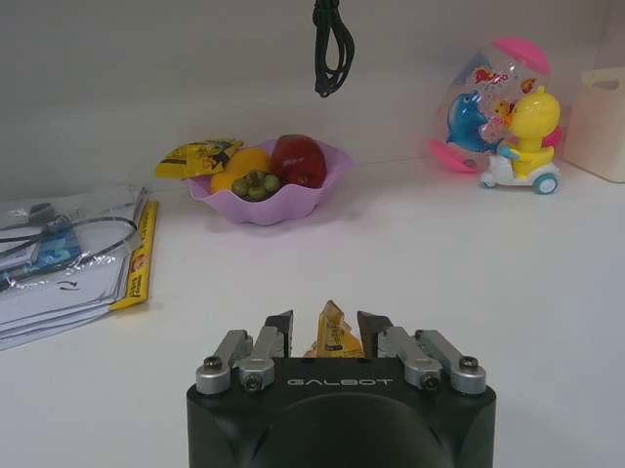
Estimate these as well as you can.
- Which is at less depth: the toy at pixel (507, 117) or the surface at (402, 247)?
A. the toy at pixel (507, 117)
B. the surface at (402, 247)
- B. the surface at (402, 247)
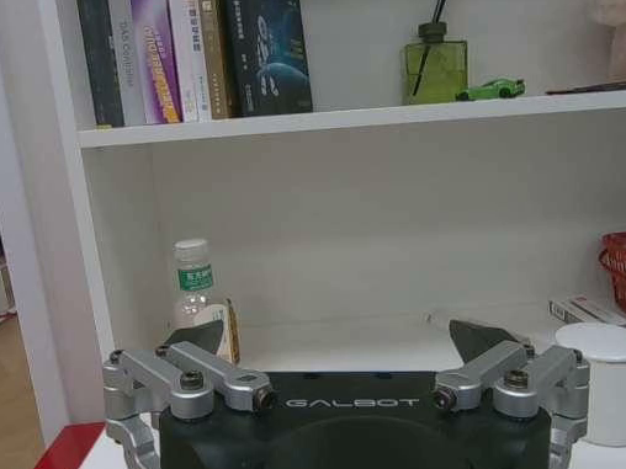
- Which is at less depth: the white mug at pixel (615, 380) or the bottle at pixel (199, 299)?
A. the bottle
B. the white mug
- B. the white mug
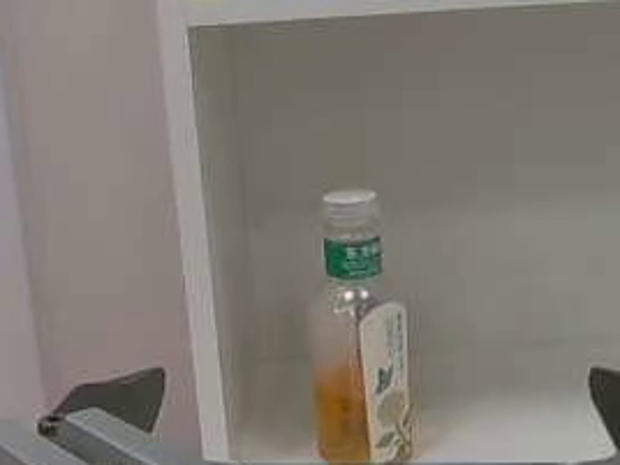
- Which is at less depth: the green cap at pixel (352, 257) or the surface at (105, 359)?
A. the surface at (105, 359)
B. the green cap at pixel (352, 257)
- B. the green cap at pixel (352, 257)
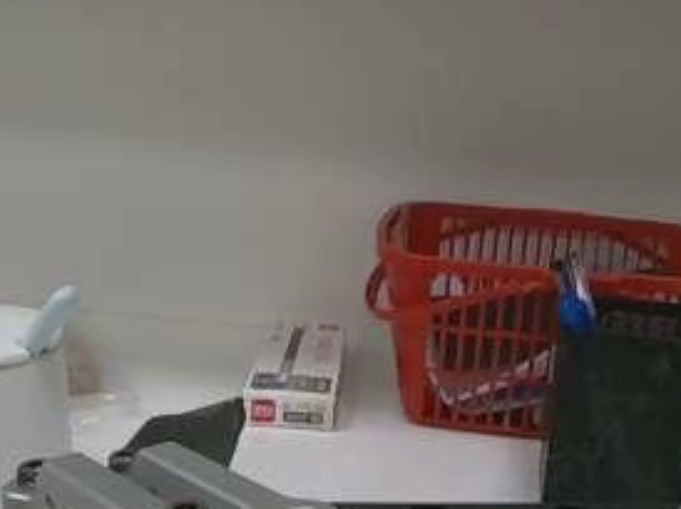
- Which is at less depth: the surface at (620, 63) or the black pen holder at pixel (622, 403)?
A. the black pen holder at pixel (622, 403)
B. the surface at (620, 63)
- A. the black pen holder at pixel (622, 403)
